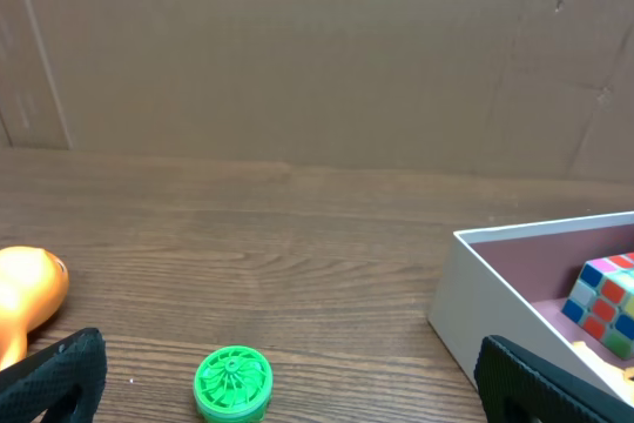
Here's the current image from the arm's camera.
From the camera's view, which side of the colour-tiled puzzle cube @ (616, 303) faces away from the green disc @ (234, 381), left or right, so a sideways reach there won't hit the green disc @ (234, 381)?
Answer:
Right
Which side of the green disc @ (234, 381) is the midpoint between the colour-tiled puzzle cube @ (616, 303) and the green disc @ (234, 381), left or right?
Answer:
Right
